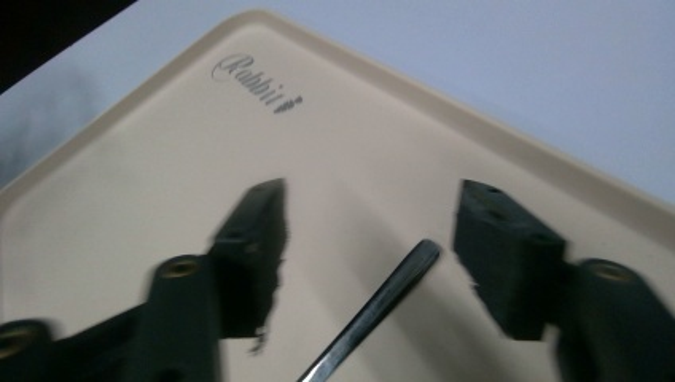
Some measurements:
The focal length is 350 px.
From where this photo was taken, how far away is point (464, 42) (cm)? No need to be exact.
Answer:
I'd estimate 20 cm.
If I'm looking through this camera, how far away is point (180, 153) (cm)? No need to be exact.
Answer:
About 23 cm from the camera.
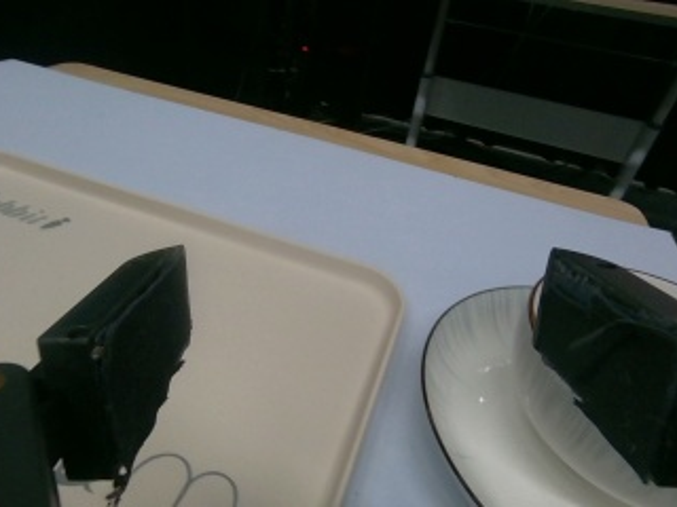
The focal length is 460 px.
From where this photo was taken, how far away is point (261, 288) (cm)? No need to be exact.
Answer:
I'd estimate 29 cm.
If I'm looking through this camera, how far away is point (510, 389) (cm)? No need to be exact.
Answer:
About 23 cm from the camera.
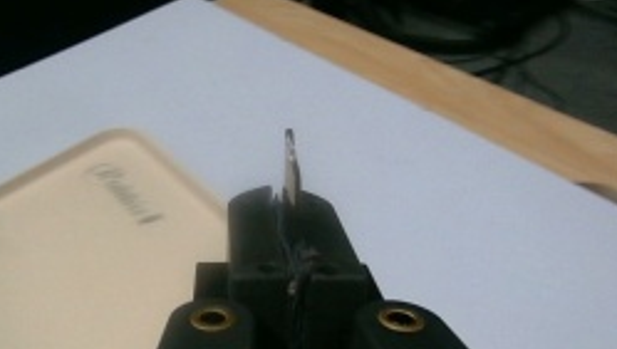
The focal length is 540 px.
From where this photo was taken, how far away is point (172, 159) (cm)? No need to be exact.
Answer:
I'd estimate 46 cm.
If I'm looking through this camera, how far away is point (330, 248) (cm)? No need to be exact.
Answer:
About 9 cm from the camera.
